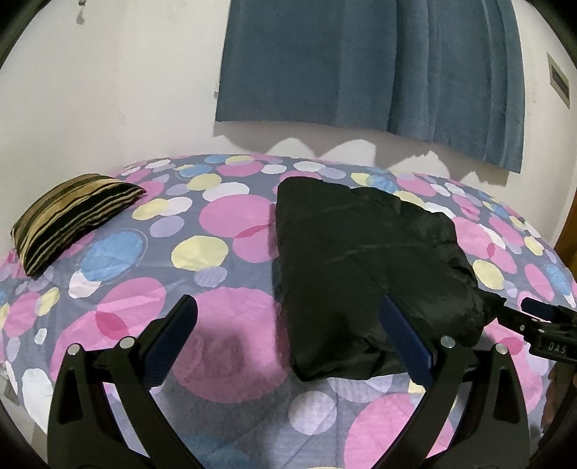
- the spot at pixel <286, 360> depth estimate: 0.20 m
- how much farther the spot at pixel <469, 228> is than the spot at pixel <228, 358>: 0.25 m
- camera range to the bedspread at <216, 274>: 0.31 m
